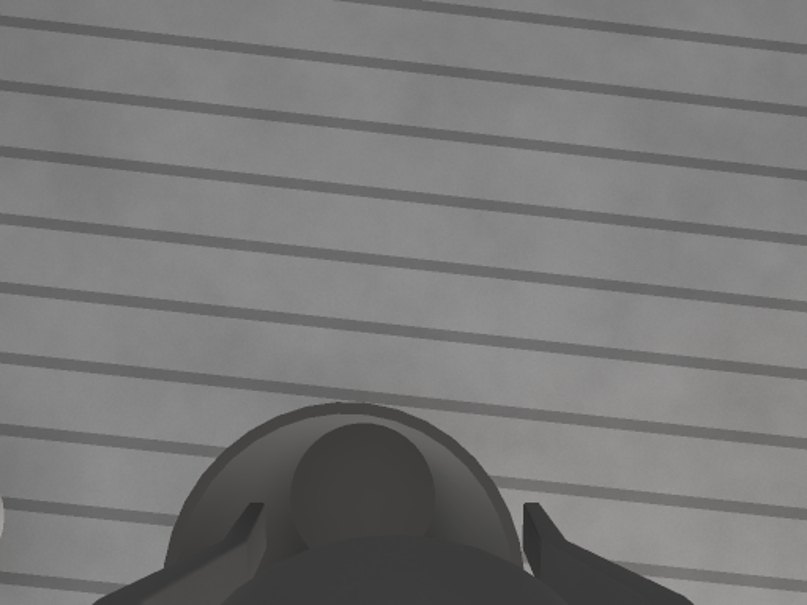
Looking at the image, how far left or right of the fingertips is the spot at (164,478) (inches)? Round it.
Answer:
Best guess: 4 in to the left.
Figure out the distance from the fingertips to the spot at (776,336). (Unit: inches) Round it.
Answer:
Distance is 7 in.
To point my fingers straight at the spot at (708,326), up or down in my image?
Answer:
It has to go up to point at the spot at (708,326).
